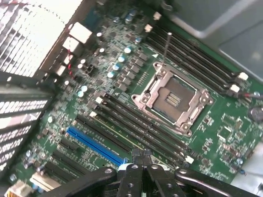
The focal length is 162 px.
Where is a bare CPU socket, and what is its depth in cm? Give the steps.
Location: (174, 100)
Edges: (148, 83), (198, 116)
Apparent size = √((198 − 148)² + (116 − 83)²) = 60 px
Physical size ≈ 8.5 cm
Distance = focal length × physical size ÷ apparent size = 162 × 8.5 ÷ 60 = 22.9 cm
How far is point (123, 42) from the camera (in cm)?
23.0
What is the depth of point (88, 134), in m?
0.233
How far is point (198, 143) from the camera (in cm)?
23.6
